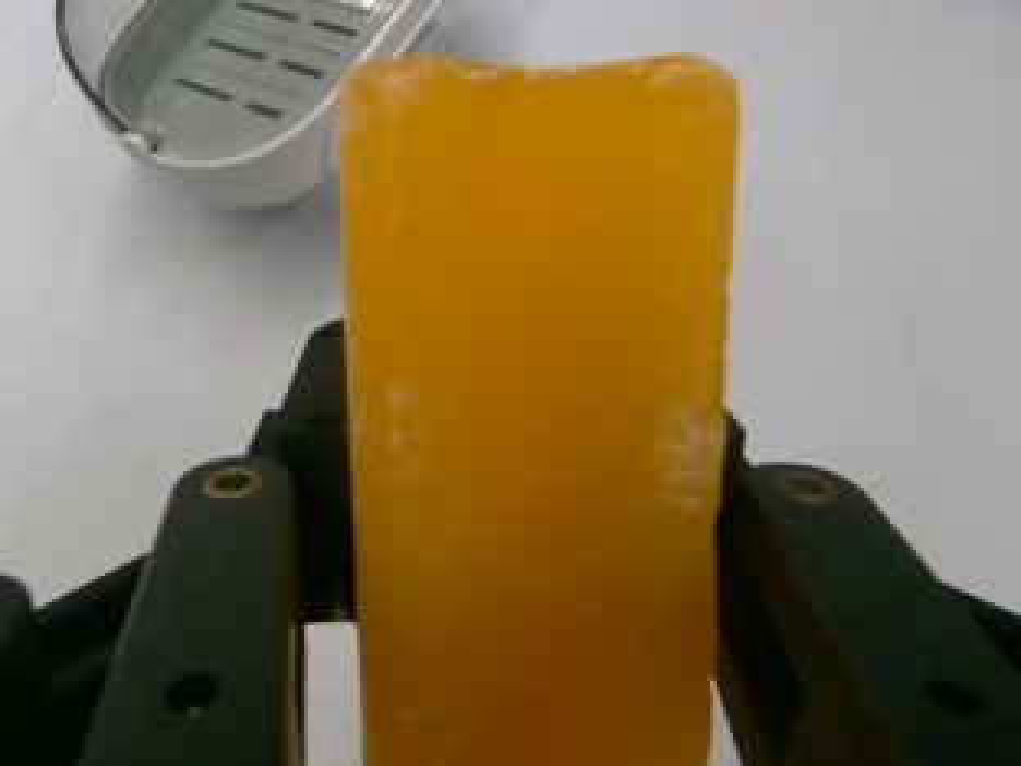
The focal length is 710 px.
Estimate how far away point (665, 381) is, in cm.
7.0
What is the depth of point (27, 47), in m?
0.257
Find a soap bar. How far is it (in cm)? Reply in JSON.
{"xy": [541, 181], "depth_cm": 6.6}
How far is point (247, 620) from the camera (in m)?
0.059
